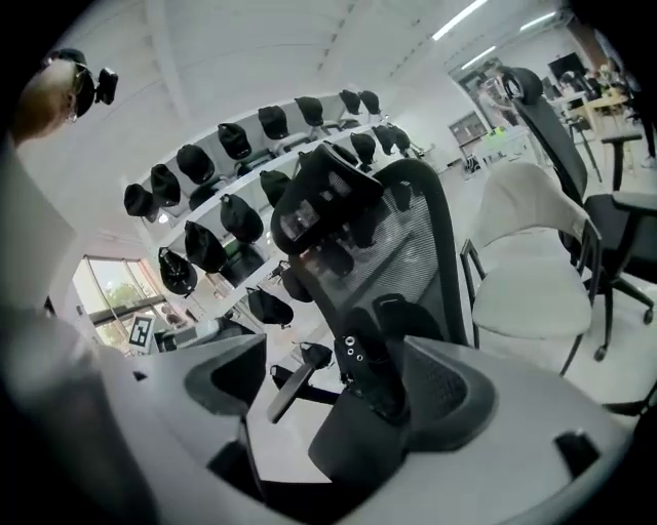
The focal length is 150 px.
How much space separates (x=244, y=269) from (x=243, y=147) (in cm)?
67.9

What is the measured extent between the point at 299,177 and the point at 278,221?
0.149m

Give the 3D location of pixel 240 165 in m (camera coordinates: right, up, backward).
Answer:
(-0.580, 0.626, -0.818)

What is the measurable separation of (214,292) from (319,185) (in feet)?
2.349

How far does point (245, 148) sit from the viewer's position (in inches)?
25.76

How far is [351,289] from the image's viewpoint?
1.487 feet

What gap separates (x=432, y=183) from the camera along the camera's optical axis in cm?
22.8

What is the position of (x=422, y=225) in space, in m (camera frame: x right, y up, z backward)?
(0.178, 0.074, -0.273)

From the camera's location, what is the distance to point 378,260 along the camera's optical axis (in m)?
0.367

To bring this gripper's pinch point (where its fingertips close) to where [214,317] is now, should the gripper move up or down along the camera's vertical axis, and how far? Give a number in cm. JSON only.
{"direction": "down", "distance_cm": 20.3}

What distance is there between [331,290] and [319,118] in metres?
1.123

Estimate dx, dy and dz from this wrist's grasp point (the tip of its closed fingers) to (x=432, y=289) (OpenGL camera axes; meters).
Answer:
(0.228, -0.006, -0.194)

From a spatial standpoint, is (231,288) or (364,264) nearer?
(364,264)

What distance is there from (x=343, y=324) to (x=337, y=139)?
43.08 inches

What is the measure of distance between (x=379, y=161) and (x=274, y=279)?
1.124m

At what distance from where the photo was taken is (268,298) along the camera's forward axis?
2.088 ft

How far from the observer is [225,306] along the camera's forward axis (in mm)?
638

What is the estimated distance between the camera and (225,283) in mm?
688

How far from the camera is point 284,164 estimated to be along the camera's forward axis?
2.478 feet

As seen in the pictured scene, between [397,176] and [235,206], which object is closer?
[397,176]

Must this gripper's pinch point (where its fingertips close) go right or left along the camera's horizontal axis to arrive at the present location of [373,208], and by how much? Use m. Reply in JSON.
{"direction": "right", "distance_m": 0.099}

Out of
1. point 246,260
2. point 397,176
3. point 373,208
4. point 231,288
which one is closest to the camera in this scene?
point 397,176

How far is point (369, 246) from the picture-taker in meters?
0.370

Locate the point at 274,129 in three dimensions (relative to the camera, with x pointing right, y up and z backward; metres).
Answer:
(-0.328, 0.773, -0.707)

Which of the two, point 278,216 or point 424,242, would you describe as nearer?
point 424,242

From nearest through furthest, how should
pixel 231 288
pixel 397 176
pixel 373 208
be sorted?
pixel 397 176, pixel 373 208, pixel 231 288

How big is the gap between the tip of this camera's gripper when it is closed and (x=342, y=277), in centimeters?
35.6
